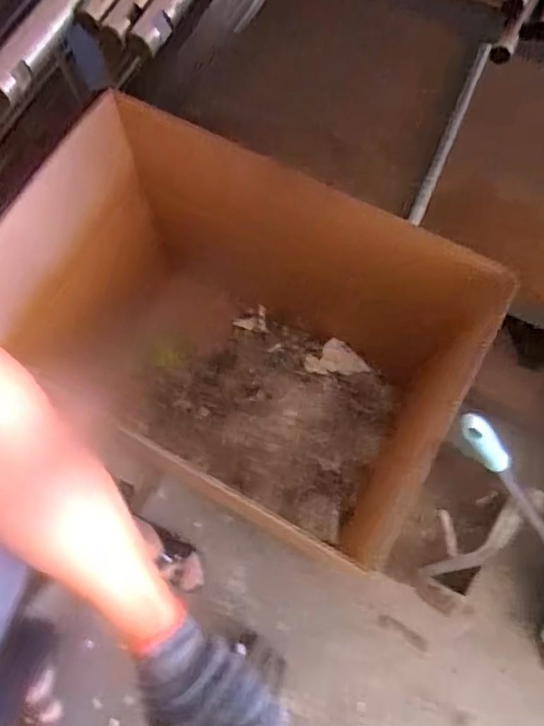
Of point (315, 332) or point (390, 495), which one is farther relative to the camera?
point (315, 332)

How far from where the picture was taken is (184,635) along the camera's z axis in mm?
394

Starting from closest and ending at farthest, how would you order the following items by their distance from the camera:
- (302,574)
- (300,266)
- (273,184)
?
1. (273,184)
2. (300,266)
3. (302,574)

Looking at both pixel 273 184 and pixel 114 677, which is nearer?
pixel 273 184

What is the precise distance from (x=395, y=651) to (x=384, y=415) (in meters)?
0.468

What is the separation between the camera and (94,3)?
43.6 centimetres

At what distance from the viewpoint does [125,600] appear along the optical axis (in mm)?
375

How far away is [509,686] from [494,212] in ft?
2.913

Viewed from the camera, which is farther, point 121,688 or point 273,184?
point 121,688

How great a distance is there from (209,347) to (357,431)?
359mm

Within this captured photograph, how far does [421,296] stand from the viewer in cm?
94.1

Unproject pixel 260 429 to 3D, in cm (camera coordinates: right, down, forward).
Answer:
(-2.4, 13.1, 108.5)

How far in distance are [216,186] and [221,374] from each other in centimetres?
39.8

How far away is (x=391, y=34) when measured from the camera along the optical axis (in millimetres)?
616

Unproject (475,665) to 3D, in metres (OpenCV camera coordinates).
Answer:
(0.393, 0.587, 1.083)

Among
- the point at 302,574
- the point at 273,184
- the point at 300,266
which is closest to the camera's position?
the point at 273,184

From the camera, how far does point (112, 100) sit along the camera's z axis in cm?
79.6

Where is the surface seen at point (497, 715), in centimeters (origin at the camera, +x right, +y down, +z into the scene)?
(43.1, 67.4, 106.7)

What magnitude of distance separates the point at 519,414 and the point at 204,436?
0.677 metres

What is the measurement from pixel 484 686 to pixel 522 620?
14.6 cm

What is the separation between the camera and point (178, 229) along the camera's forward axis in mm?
1013

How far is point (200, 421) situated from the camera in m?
1.117

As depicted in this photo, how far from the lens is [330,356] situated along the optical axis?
116.9 centimetres
